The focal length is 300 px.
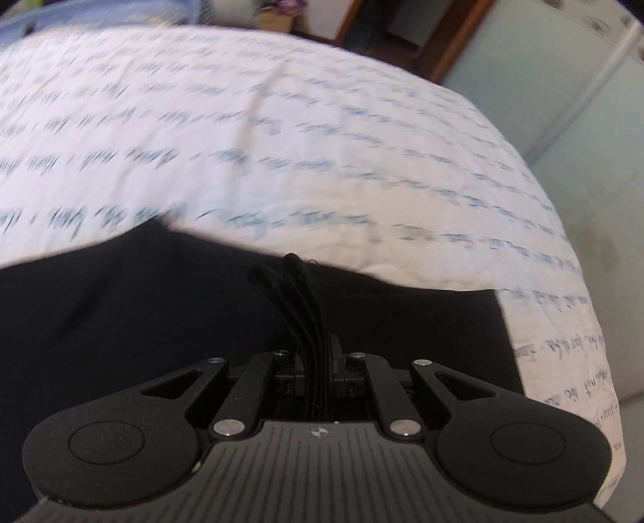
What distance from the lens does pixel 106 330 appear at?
14.0cm

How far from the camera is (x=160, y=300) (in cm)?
15.9

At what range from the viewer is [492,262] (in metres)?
0.29

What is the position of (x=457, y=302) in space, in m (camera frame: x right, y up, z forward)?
(0.119, -0.027, 0.238)

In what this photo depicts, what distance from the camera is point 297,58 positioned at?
0.39 meters

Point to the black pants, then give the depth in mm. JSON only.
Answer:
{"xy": [121, 314], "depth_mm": 147}

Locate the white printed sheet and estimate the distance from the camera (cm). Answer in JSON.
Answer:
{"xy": [282, 133], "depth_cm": 27.7}

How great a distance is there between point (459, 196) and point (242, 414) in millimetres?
345

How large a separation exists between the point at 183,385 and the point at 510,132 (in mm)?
1176

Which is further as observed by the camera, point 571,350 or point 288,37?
point 288,37

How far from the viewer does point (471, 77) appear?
3.376 feet

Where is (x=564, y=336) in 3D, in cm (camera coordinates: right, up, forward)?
(30.8, -8.2, 27.8)

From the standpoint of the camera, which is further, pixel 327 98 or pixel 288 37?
pixel 288 37

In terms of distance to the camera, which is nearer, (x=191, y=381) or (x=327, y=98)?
(x=191, y=381)

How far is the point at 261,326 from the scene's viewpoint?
0.567 ft

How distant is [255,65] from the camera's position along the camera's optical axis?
1.113ft

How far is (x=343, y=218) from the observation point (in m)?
0.24

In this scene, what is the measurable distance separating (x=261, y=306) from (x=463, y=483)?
5.96 inches

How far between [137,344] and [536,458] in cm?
18.0
